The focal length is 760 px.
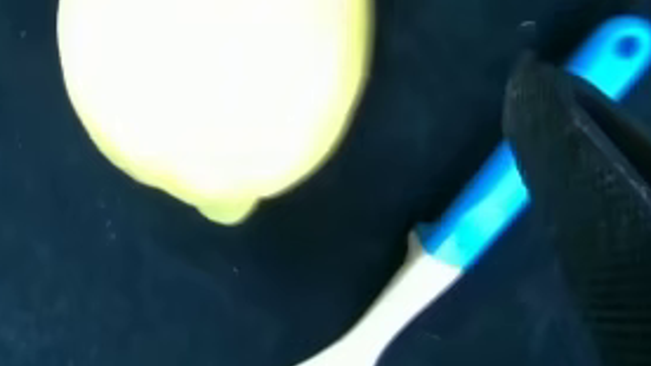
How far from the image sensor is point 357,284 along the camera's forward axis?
23.1 cm

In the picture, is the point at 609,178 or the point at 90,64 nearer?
the point at 609,178

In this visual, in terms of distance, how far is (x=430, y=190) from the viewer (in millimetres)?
222

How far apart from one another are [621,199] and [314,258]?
13.0cm

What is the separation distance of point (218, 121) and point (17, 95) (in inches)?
2.92

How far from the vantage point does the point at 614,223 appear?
10.5cm

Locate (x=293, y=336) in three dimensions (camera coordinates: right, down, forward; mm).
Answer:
(-11, 46, 235)

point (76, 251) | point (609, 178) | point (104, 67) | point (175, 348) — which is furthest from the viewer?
point (175, 348)

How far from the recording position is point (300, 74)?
144 mm

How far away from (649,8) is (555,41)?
24 millimetres

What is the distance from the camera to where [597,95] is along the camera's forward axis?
0.379 ft

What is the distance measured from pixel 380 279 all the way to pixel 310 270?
0.83 inches

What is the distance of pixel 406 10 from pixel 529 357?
0.118m

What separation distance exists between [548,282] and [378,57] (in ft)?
0.291

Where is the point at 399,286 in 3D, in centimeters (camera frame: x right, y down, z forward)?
(1.9, 2.9, 22.5)

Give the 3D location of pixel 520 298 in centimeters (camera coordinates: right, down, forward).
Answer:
(5.5, 3.3, 24.4)

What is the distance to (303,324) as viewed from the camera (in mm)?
234

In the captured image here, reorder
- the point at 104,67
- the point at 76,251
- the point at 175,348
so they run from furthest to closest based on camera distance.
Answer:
the point at 175,348
the point at 76,251
the point at 104,67

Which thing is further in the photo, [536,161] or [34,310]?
[34,310]

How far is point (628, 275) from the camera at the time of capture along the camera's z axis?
0.103 meters

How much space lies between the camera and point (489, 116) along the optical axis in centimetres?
21.5

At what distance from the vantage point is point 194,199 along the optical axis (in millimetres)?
153

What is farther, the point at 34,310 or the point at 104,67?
the point at 34,310
